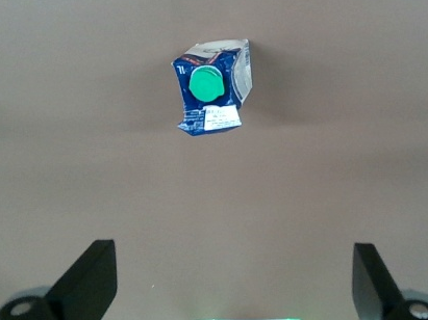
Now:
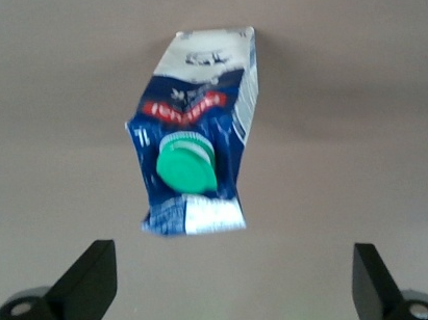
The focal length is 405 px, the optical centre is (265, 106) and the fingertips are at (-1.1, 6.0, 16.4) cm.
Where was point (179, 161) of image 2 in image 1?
[202, 78]
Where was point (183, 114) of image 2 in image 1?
[205, 61]
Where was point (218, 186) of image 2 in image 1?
[224, 97]
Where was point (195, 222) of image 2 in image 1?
[211, 122]
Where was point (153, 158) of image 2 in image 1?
[187, 81]
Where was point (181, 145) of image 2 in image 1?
[203, 70]
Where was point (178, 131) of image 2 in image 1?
[202, 65]
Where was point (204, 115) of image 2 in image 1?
[215, 59]
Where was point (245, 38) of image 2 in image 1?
[241, 41]
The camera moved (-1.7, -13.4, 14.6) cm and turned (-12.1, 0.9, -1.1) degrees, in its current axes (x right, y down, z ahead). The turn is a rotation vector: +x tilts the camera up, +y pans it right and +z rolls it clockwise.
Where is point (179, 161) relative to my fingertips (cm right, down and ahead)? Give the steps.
Match in image 1: (202, 78)
Lens distortion: small
With the camera's turn undone = (202, 78) rotated by (12.1, -0.9, 1.1) degrees = (194, -12)
Shift in y = -12 - 161 = -173 px
Pixels from centre = -12 - 106 = -118 px
Depth = (focal length * move down - pixels from centre * move ahead) / shift = (405 * (-13.4) - (-118) * 14.6) / (-173) = (-5427 - (-1722.8)) / (-173) = -3704.2 / (-173) = 21.4 cm
Right of the camera = (x - centre x) * depth / focal length = (179 - 265) * 21.4 / 405 = -4.5 cm
Down from the camera = (y - centre y) * depth / focal length = (161 - 106) * 21.4 / 405 = 2.9 cm
From the fingertips = (right, down, depth) - fingertips = (-4.5, 2.9, 21.4) - (-1.1, 6.0, 16.4) = (-3.4, -3.1, 5.0) cm
Between the fingers? no
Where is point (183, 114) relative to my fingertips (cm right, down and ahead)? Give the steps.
Match in image 1: (205, 61)
Lens distortion: small
With the camera's turn undone = (205, 61) rotated by (12.1, -0.9, 1.1) degrees = (197, -31)
Shift in y = -31 - 114 = -145 px
Pixels from centre = -31 - 106 = -137 px
Depth = (focal length * move down - pixels from centre * move ahead) / shift = (405 * (-13.4) - (-137) * 14.6) / (-145) = (-5427 - (-2000.2)) / (-145) = -3426.8 / (-145) = 23.6 cm
Right of the camera = (x - centre x) * depth / focal length = (183 - 265) * 23.6 / 405 = -4.8 cm
Down from the camera = (y - centre y) * depth / focal length = (114 - 106) * 23.6 / 405 = 0.5 cm
From the fingertips = (right, down, depth) - fingertips = (-4.8, 0.5, 23.6) - (-1.1, 6.0, 16.4) = (-3.7, -5.5, 7.2) cm
Between the fingers? no
